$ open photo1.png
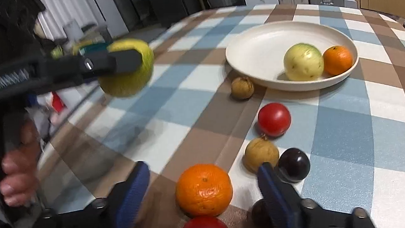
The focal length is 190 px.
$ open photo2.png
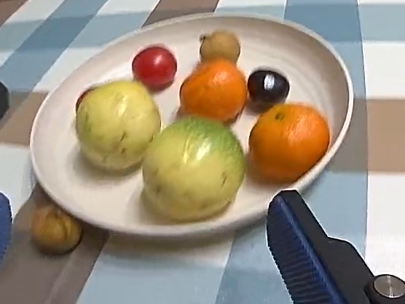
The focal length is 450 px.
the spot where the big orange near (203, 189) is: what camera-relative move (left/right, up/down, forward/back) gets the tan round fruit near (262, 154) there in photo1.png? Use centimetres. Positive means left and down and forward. [+4.8, +2.2, -1.7]
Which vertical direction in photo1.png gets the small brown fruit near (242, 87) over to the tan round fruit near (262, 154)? down
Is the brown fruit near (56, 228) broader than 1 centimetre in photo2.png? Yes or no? Yes
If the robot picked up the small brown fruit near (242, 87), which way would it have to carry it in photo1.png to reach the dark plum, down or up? down
